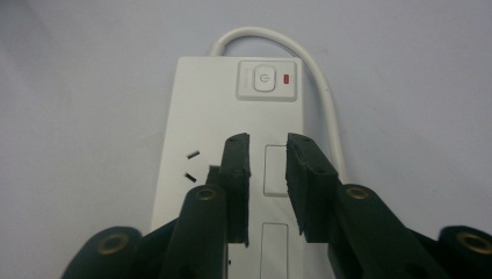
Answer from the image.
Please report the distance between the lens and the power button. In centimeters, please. 16
